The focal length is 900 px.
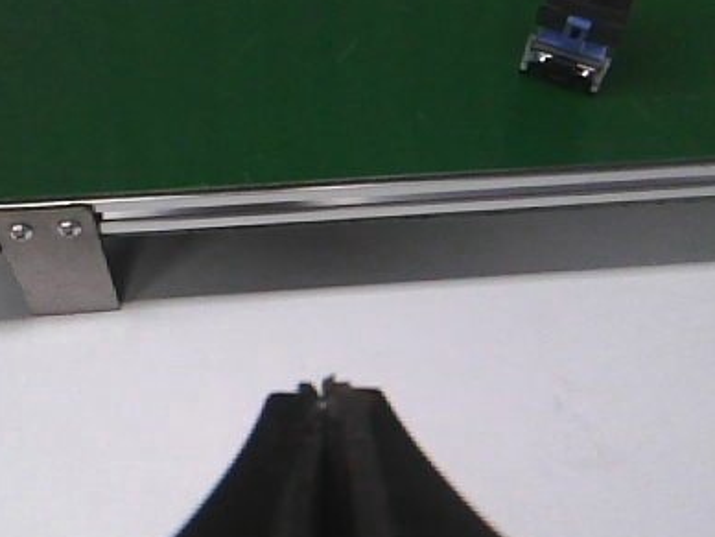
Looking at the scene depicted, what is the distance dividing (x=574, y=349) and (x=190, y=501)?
157 mm

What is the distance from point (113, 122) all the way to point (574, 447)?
203 mm

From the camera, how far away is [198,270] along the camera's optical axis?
14.33 inches

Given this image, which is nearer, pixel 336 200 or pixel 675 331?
pixel 336 200

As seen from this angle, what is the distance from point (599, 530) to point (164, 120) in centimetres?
20.8

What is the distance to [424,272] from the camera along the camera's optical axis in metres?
0.37

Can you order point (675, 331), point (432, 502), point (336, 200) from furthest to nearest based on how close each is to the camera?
1. point (675, 331)
2. point (336, 200)
3. point (432, 502)

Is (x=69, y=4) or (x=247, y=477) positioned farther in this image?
(x=69, y=4)

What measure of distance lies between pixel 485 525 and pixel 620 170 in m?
0.25

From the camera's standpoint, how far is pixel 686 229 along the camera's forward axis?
0.39 meters

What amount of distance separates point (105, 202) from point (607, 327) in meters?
0.20

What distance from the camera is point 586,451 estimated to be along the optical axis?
337mm

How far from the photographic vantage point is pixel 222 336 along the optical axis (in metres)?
0.35

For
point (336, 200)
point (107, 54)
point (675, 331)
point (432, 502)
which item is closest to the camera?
point (432, 502)

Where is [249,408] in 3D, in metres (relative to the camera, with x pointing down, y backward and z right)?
(0.052, -0.336, -0.040)

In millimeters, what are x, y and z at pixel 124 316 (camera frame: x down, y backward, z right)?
(19, -351, -91)

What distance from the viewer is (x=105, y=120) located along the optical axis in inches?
12.26

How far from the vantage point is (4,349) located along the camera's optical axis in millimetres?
339

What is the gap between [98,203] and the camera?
29.6 cm

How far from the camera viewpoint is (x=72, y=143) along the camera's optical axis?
305 mm

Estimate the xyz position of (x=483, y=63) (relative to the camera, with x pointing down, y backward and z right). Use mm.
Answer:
(-76, -336, 47)

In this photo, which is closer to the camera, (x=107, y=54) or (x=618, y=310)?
(x=107, y=54)
